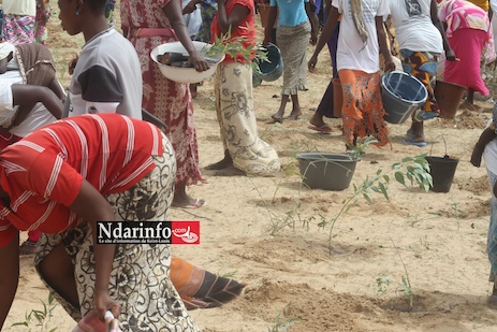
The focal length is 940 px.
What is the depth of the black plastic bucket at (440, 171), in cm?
666.8
